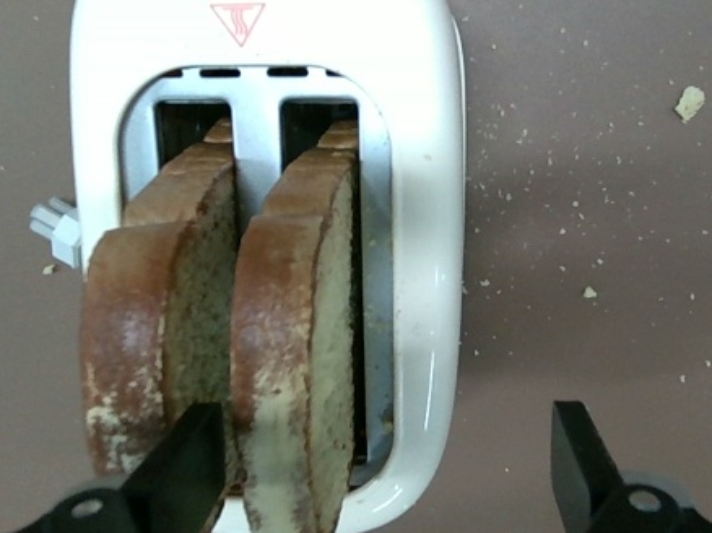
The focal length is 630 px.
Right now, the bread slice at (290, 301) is 2 inches from the gripper tips.
